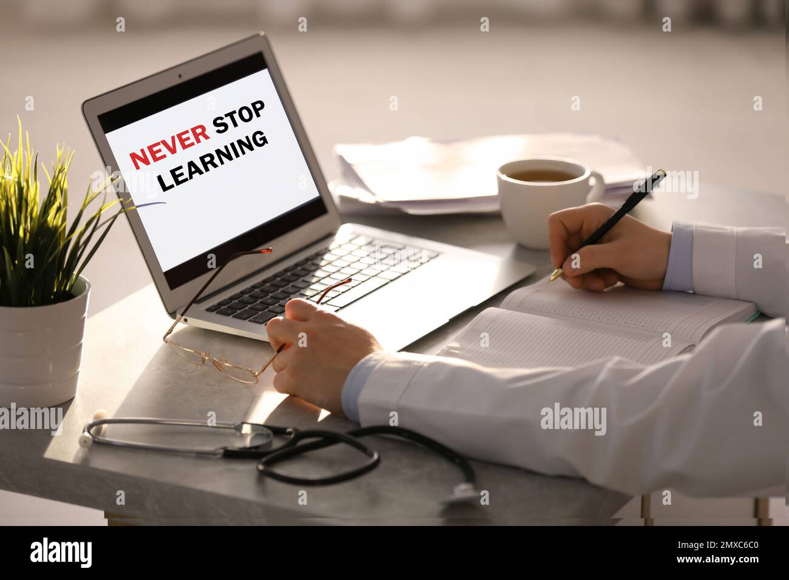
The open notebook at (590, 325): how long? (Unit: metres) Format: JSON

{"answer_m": 0.28}

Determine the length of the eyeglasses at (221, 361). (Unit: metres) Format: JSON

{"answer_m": 0.15}

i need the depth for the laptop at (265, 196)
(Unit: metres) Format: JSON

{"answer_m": 1.40}

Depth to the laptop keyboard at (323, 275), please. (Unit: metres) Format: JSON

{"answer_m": 1.35}

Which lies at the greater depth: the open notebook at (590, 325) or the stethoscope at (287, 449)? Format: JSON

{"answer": "open notebook"}

